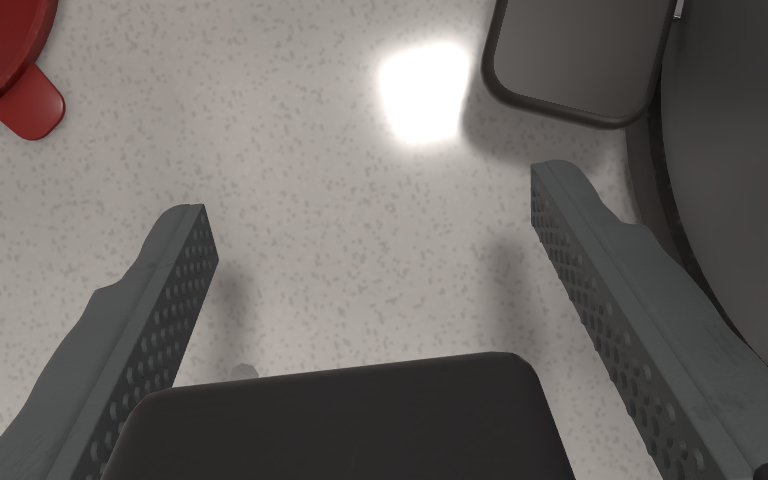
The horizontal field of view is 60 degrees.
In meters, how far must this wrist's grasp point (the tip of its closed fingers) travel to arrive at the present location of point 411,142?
0.070

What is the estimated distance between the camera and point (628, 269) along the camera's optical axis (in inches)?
4.53

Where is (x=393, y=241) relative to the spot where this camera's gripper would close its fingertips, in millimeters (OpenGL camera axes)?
(7, -7, -64)

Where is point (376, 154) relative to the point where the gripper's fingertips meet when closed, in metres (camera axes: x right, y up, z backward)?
(0.001, 0.023, -0.064)

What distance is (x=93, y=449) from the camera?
0.311 ft

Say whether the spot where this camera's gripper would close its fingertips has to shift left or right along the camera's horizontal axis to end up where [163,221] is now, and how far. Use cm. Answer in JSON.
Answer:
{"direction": "left", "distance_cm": 4.9}

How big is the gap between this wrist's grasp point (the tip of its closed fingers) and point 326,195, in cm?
6.7

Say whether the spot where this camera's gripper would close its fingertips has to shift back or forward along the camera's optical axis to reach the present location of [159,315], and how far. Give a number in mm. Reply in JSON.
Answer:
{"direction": "back", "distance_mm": 44}

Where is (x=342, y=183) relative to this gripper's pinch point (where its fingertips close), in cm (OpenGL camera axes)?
(-1.1, 1.3, -6.4)

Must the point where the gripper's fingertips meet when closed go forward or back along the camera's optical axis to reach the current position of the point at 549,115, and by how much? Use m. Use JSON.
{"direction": "forward", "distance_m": 0.022}

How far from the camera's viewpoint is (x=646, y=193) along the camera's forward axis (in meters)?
0.216

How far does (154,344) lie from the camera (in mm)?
122

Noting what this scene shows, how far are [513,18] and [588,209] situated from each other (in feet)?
0.250

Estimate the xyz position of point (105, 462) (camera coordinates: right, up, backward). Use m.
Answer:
(-0.041, -0.033, -0.098)

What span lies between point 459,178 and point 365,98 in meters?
0.043

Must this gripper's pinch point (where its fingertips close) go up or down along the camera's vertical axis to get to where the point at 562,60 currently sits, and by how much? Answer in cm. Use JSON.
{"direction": "up", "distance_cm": 4.4}

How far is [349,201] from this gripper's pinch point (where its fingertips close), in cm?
6.5

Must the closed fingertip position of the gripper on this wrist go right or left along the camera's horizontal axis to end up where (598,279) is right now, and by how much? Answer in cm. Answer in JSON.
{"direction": "right", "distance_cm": 4.1}

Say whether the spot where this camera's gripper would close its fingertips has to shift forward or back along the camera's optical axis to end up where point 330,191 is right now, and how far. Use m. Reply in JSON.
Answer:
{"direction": "forward", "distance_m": 0.064}

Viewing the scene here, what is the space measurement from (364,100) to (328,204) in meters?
0.039
